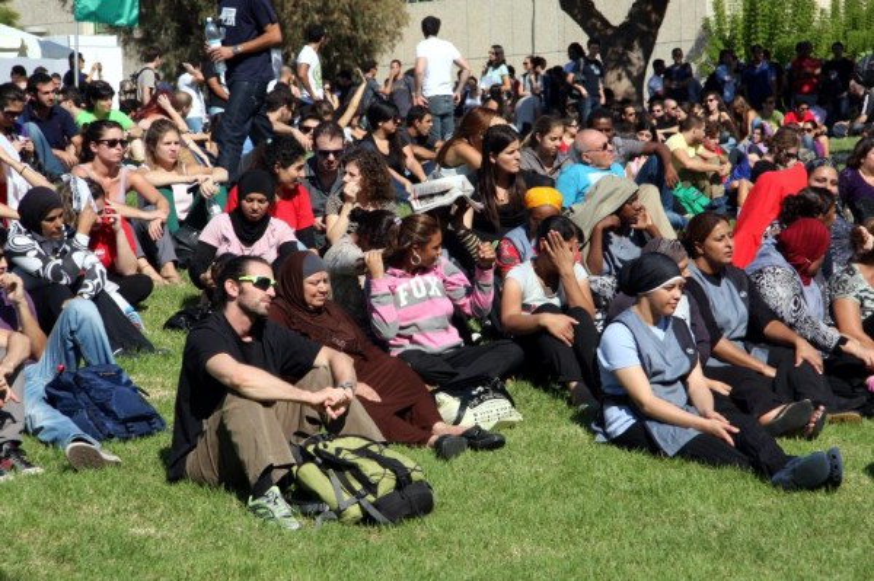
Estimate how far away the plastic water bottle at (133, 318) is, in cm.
1503.8
